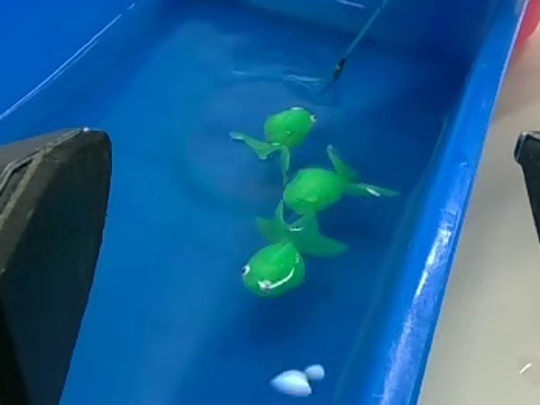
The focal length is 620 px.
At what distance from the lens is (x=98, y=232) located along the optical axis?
9.4cm

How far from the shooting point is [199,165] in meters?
0.24

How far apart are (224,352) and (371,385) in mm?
81

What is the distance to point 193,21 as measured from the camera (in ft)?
1.07

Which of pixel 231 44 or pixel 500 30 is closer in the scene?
pixel 500 30

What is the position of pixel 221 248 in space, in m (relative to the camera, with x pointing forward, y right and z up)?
(0.213, -0.017, -0.016)

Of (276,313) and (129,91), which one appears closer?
(276,313)

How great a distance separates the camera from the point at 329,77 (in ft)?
0.94

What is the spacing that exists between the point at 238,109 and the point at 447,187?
0.442 feet

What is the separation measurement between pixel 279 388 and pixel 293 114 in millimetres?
117

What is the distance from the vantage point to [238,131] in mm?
259

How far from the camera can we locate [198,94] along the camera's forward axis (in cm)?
28.0

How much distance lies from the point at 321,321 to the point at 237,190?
0.06 m

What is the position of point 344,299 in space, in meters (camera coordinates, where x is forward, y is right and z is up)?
(0.200, 0.024, -0.031)

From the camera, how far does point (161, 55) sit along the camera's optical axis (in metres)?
0.30

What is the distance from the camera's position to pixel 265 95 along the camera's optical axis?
280mm

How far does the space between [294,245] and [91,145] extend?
0.13m

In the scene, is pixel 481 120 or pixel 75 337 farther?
pixel 481 120

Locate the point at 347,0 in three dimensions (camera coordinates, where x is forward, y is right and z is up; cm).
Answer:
(29.6, 3.8, 9.9)

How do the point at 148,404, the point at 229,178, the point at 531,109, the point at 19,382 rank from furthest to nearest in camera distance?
the point at 531,109 > the point at 229,178 > the point at 148,404 > the point at 19,382

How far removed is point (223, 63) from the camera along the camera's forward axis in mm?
301

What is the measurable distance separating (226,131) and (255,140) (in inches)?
0.58

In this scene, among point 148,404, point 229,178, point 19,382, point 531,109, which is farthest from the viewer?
point 531,109
